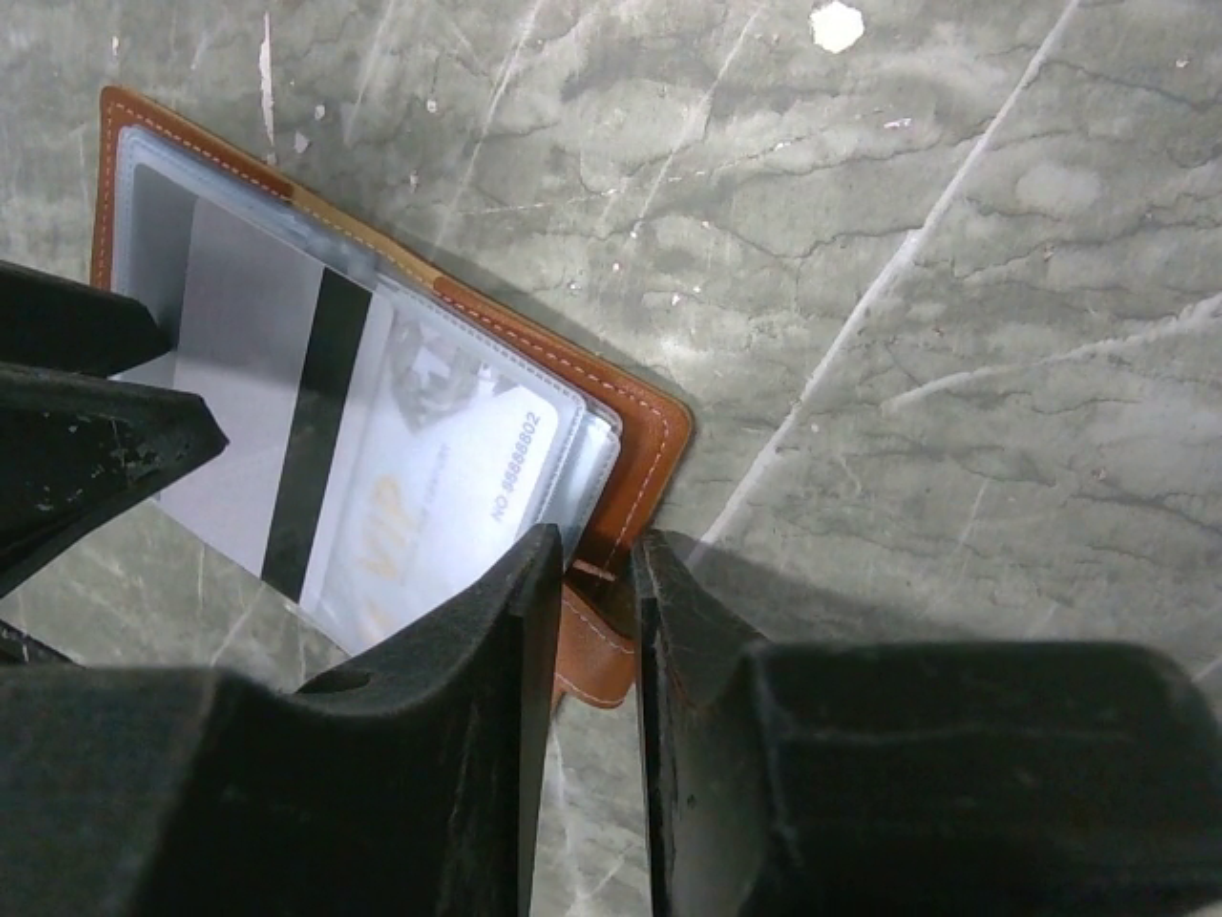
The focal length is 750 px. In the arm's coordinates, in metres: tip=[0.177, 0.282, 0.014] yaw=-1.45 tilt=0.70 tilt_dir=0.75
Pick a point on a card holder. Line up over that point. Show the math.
Card holder: at (634, 434)
Going straight down, the gripper lands at: (609, 537)
Gap right in the image ≈ 0.005 m
Gap up in the image ≈ 0.022 m
Image right, in the arm's axes = (cos(yaw), sin(yaw)) = (cos(-1.45), sin(-1.45)) = (0.121, -0.993)
Image up, in the arm's axes = (-sin(yaw), cos(yaw)) = (0.993, 0.121)
Move = gap right × image right + gap up × image up = 0.005 × (0.121, -0.993) + 0.022 × (0.993, 0.121) = (0.022, -0.002) m
New position = tip + move = (0.177, 0.282) + (0.022, -0.002) = (0.199, 0.280) m
Length of the move = √(0.022² + (-0.002)²) = 0.022 m
Lined up already (within 0.02 m)? 0.022 ≥ 0.02, so no
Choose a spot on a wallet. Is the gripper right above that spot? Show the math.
Wallet: at (405, 421)
Going straight down, the gripper lands at: (609, 537)
Gap right in the image ≈ -0.043 m
Gap up in the image ≈ 0.020 m
Image right, in the arm's axes = (cos(yaw), sin(yaw)) = (cos(-1.45), sin(-1.45)) = (0.121, -0.993)
Image up, in the arm's axes = (-sin(yaw), cos(yaw)) = (0.993, 0.121)
Move = gap right × image right + gap up × image up = -0.043 × (0.121, -0.993) + 0.020 × (0.993, 0.121) = (0.015, 0.045) m
New position = tip + move = (0.177, 0.282) + (0.015, 0.045) = (0.192, 0.327) m
Length of the move = √(0.015² + 0.045²) = 0.047 m
Lined up (within 0.02 m)? 0.047 ≥ 0.02, so no
